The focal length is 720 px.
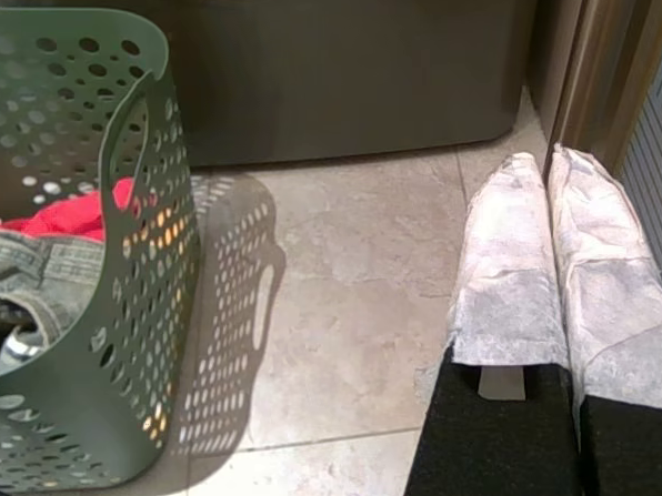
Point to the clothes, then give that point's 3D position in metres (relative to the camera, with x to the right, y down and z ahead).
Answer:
[11,277], at (-0.277, 0.024, 0.715)

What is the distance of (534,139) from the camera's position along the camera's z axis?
3.204ft

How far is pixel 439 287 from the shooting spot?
86.6 cm

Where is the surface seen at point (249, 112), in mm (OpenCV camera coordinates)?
(-95, -166, 903)

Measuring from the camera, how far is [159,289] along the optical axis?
71.6cm

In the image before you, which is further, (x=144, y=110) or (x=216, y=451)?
(x=216, y=451)

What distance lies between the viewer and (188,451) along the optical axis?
2.580 feet

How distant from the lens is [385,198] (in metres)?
0.95

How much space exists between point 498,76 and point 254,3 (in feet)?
1.00

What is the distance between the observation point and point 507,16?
79.7 cm

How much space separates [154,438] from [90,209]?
0.822ft

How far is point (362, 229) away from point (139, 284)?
34.1cm

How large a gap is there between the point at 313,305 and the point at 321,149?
0.700 ft

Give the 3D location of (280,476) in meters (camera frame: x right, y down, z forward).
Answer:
(-0.046, 0.226, 0.760)

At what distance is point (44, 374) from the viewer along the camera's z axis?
0.54m

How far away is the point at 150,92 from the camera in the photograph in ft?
2.07

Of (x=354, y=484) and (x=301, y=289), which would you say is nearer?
(x=354, y=484)
